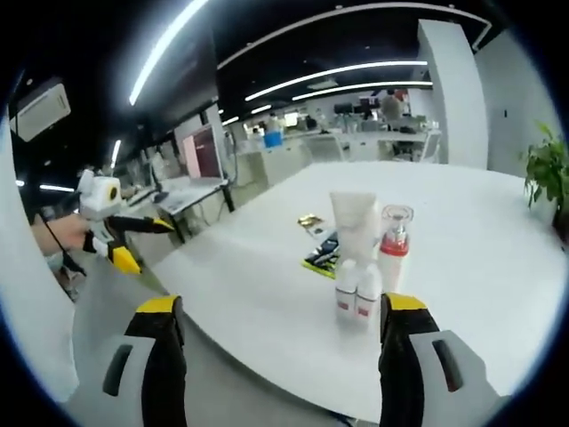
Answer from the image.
please estimate depth for the pump bottle at (x=394, y=247)
[A] 576 millimetres
[B] 399 millimetres
[C] 192 millimetres
[D] 277 millimetres
-> [C] 192 millimetres
please estimate depth for the tube at (x=354, y=224)
[A] 133 millimetres
[B] 79 millimetres
[C] 47 millimetres
[D] 222 millimetres
-> [D] 222 millimetres
please estimate depth for the surface at (x=244, y=71)
[A] 1530 millimetres
[B] 3296 millimetres
-> [B] 3296 millimetres
please estimate depth for the surface at (x=183, y=112)
[A] 588 millimetres
[B] 57 millimetres
[C] 124 millimetres
[D] 270 millimetres
-> [A] 588 millimetres
